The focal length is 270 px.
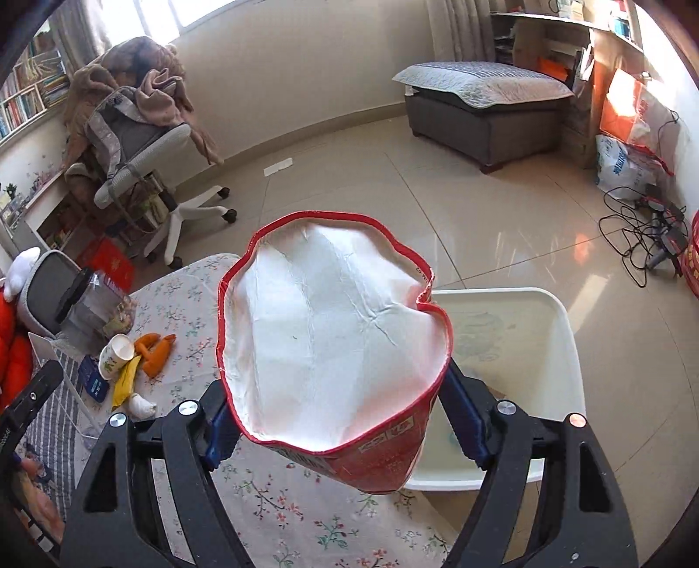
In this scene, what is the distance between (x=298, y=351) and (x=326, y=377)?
13mm

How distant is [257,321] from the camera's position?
0.093 m

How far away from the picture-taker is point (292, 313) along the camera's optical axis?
96 mm

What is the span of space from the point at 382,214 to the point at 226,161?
1.268 meters

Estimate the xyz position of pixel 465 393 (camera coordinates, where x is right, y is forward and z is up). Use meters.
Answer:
(0.040, 0.081, -0.037)

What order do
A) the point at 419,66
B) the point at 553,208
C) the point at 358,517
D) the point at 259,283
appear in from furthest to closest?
1. the point at 419,66
2. the point at 553,208
3. the point at 358,517
4. the point at 259,283

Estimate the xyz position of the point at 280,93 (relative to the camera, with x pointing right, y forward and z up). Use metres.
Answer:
(-0.409, 1.254, 1.131)

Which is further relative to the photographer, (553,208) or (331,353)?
(553,208)

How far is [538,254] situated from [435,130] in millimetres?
723

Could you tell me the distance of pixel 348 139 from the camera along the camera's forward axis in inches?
52.08

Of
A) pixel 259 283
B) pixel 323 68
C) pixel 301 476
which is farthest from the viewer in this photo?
pixel 323 68

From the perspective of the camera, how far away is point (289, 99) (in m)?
1.293

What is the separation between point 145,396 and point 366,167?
3.567 ft

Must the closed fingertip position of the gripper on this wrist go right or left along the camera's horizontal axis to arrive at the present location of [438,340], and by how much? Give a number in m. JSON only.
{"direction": "right", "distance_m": 0.029}

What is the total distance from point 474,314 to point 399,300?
0.870 ft

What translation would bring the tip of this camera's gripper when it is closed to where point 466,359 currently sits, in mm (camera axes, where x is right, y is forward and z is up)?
(196, 287, -89)

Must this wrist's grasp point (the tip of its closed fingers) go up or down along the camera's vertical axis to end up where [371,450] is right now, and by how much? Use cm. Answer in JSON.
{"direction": "down", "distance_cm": 1.9}

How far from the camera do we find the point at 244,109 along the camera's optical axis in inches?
50.44

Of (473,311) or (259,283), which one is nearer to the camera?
(259,283)

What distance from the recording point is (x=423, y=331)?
8.8 centimetres

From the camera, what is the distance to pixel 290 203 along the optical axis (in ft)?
3.366

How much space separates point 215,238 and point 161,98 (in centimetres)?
65.4

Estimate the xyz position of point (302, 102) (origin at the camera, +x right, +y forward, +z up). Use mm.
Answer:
(-282, 1324, 1092)

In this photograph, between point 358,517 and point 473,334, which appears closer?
point 358,517

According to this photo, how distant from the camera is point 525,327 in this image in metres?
0.308

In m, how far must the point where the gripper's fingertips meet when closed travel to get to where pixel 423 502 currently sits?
0.232

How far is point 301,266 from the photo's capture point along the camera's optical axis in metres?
0.106
